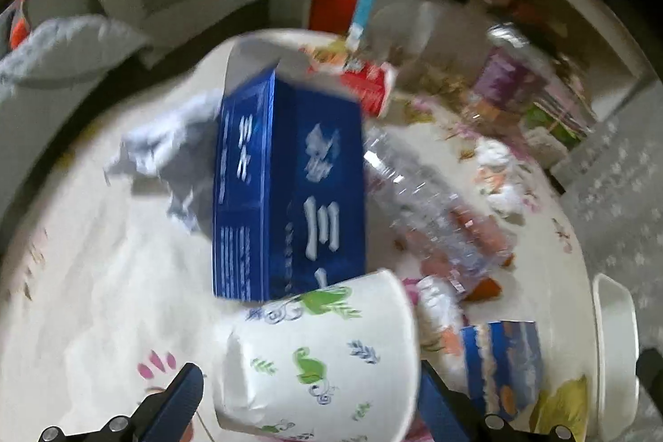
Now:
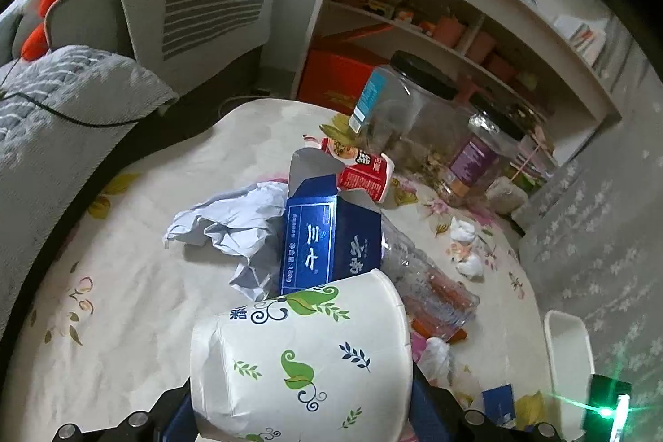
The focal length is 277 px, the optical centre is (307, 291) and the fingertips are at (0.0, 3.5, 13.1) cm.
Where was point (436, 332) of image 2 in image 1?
[457, 280]
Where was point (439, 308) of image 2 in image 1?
[462, 250]
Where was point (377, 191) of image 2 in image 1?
[376, 103]
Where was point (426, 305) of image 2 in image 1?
[445, 245]
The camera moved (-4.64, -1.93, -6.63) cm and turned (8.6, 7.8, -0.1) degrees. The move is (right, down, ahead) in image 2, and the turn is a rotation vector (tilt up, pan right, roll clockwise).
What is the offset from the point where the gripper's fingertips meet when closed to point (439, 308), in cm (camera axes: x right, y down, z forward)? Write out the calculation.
Same point in image 1: (462, 250)
Lens distortion: large, but it mostly cancels out here
Without the rotation = (462, 250) rotated by (-8.6, -7.8, 0.1) degrees = (414, 293)
Parallax in x = 414 - 439 = -25 px
Pixels from centre = 414 - 307 = 107 px
Depth = (focal length · move right - pixels from centre · move ahead) / parallax = (277 · (-4.64) - 107 · (-6.63)) / (-25) = (-1285.28 - (-709.41)) / (-25) = -575.87 / (-25) = 23.0 cm
Right of the camera ≈ 12.0 cm
Down from the camera ≈ 1.5 cm
Offset = (right, down, depth) - fingertips = (12.0, 1.5, 23.0) - (0.0, 3.5, 13.1) = (12.0, -2.0, 9.9) cm
Between the fingers? no
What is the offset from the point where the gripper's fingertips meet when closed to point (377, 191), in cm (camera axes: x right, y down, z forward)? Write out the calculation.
Same point in image 1: (376, 103)
Lens distortion: too large to triangulate
Estimated depth ≈ 28.5 cm
Right of the camera ≈ 7.8 cm
Down from the camera ≈ -11.1 cm
Offset = (right, down, depth) - fingertips = (7.8, -11.1, 28.5) - (0.0, 3.5, 13.1) = (7.8, -14.6, 15.4) cm
Between the fingers? no
